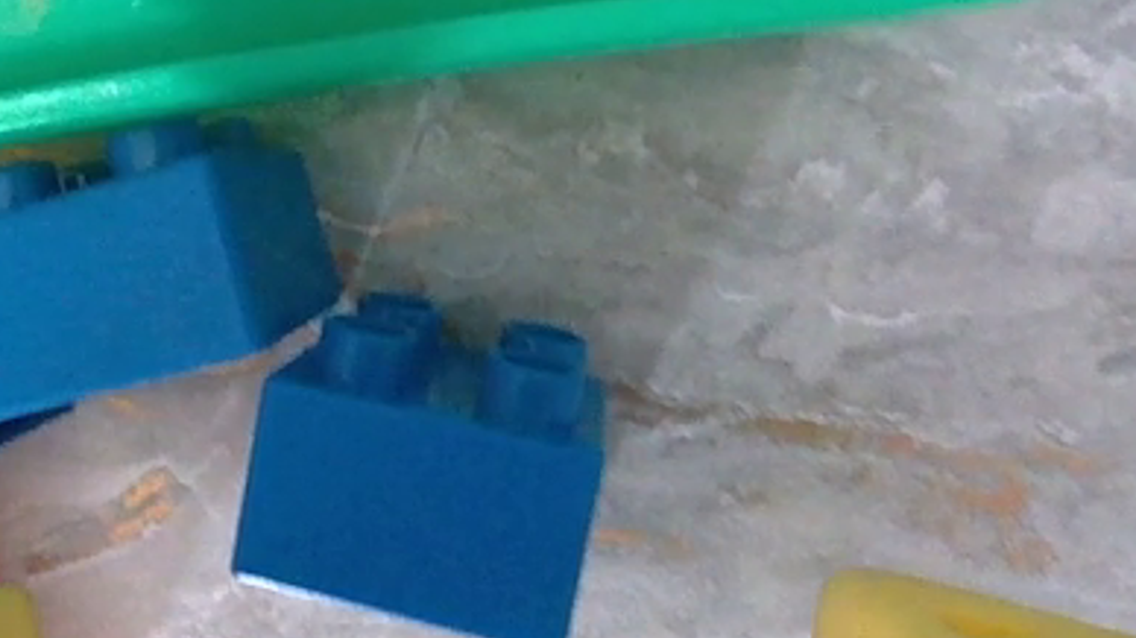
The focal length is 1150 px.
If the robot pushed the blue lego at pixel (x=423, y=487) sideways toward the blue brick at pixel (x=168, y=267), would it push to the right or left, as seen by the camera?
left
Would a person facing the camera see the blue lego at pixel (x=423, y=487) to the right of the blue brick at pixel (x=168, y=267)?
no
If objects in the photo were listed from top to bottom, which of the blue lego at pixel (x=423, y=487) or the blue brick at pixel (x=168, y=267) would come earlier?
the blue brick
